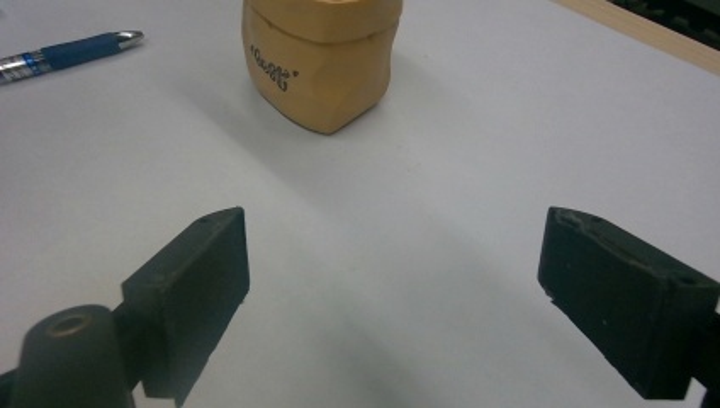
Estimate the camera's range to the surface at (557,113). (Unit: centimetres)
From the lens, the surface at (557,113) is about 23.6 centimetres away.
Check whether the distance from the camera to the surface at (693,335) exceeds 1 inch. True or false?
true
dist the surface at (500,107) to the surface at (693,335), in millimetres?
The real-world distance between the surface at (500,107) and the surface at (693,335) is approximately 193 millimetres.
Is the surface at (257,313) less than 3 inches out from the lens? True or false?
false
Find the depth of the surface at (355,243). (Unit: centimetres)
The distance between the lens and the surface at (355,243) is 17.3 centimetres.
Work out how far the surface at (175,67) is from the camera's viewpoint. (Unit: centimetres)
From the lens, the surface at (175,67) is about 22.8 centimetres away.
